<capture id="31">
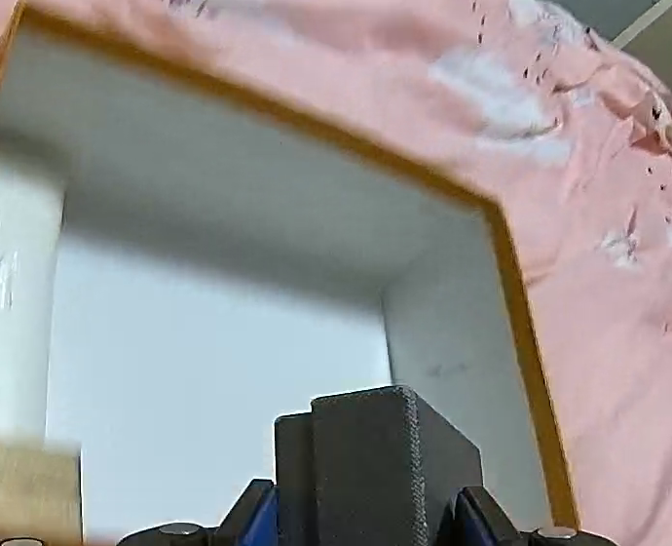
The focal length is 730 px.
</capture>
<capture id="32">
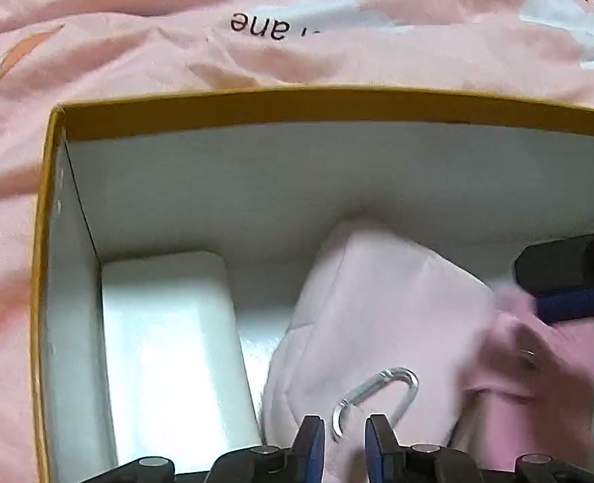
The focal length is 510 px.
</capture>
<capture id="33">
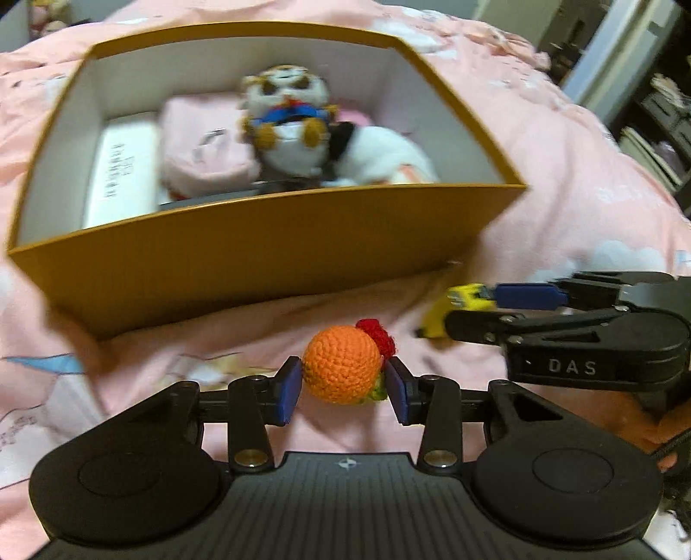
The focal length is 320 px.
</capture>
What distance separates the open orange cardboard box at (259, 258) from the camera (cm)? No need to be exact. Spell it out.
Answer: Seventeen centimetres
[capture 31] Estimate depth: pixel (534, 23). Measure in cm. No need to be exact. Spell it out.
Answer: One hundred twelve centimetres
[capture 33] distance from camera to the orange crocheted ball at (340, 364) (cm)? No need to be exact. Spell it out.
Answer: Fourteen centimetres
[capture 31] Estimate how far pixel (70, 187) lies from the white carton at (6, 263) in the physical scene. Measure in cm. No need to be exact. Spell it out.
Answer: Seven centimetres
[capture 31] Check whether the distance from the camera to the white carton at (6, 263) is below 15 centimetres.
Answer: No
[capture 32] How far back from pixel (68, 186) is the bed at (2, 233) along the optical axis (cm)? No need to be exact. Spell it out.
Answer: Six centimetres
